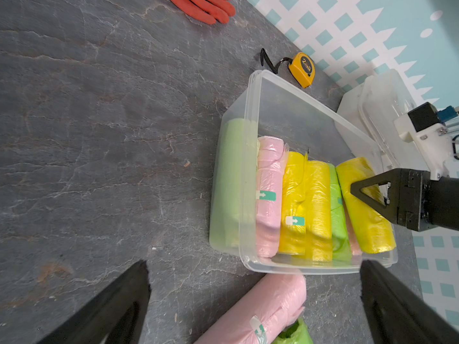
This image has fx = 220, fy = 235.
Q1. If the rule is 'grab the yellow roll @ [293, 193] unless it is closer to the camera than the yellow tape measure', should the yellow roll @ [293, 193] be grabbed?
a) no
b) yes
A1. a) no

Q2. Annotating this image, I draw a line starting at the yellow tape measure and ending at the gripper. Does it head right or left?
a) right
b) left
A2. b) left

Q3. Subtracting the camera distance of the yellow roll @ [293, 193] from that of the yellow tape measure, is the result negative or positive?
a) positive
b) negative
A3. a) positive

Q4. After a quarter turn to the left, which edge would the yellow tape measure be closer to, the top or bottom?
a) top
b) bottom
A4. a) top

